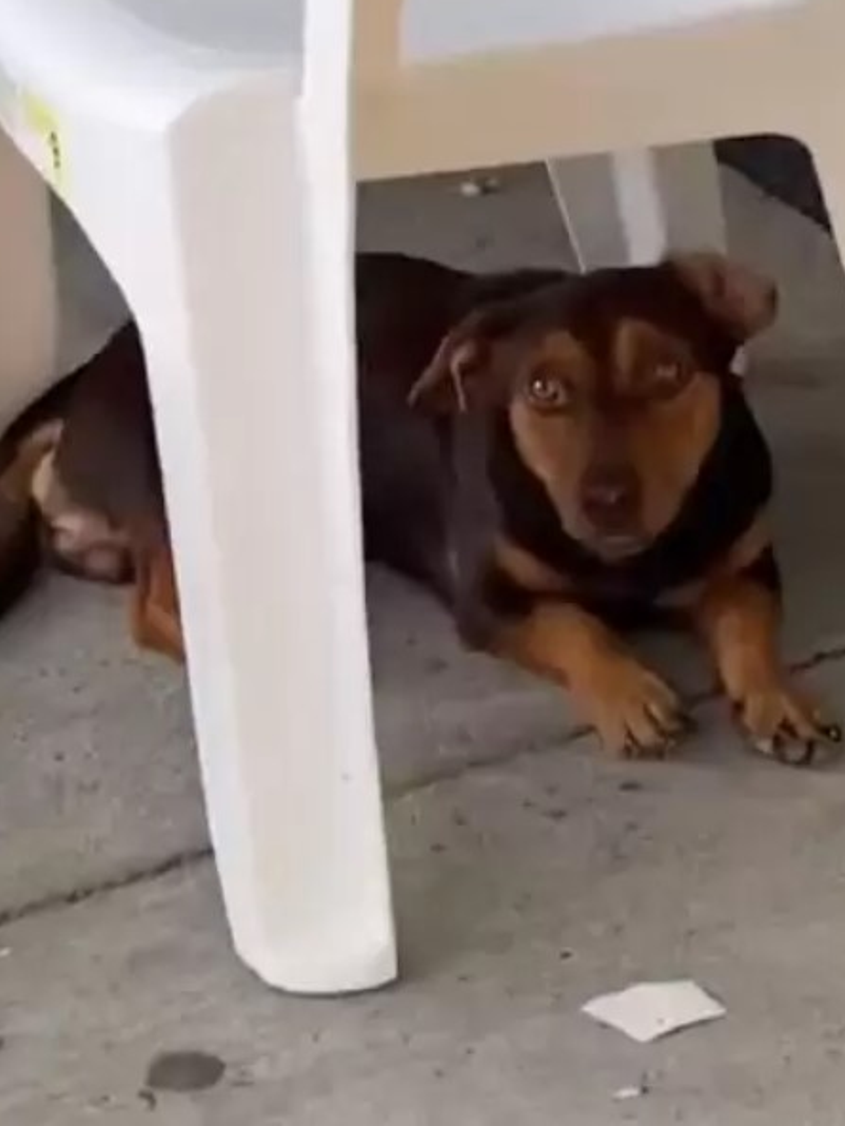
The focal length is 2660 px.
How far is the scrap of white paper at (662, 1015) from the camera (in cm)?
124.4
